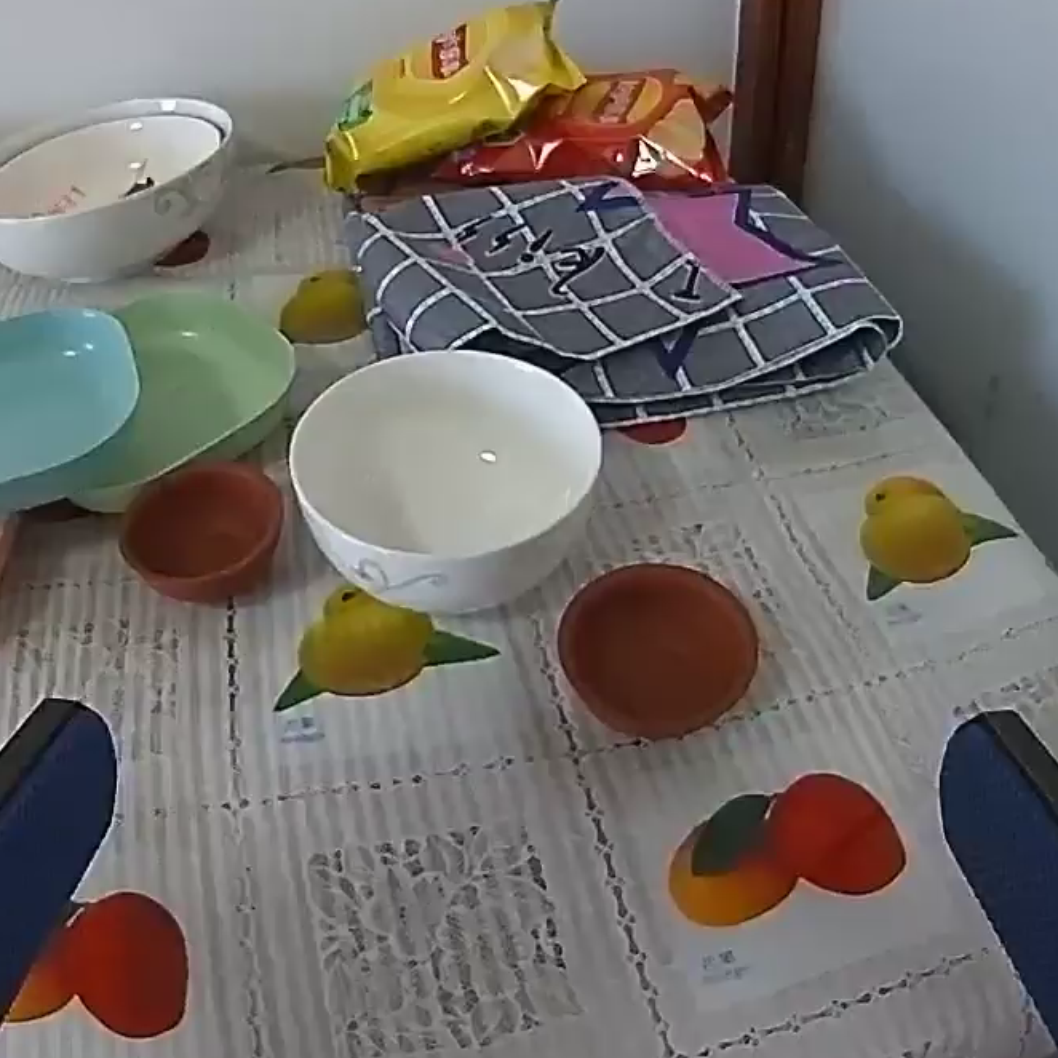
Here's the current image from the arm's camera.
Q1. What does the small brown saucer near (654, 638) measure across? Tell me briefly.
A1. Around 2.7 inches across.

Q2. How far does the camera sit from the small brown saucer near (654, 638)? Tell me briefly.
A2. Estimated at 14.1 inches.

